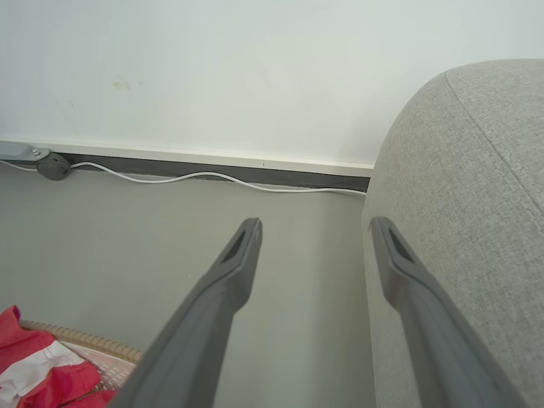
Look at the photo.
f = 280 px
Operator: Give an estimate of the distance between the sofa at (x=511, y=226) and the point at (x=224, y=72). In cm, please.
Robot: 45.7 cm.
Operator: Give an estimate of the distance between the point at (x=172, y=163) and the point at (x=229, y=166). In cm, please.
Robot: 12.6 cm.
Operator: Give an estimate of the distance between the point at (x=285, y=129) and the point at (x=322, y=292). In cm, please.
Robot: 29.7 cm.
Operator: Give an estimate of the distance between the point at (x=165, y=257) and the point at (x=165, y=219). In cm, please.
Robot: 8.8 cm.
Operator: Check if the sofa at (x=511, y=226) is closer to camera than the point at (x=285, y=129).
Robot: Yes.
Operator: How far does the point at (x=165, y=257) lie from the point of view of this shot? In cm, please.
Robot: 48.6 cm.
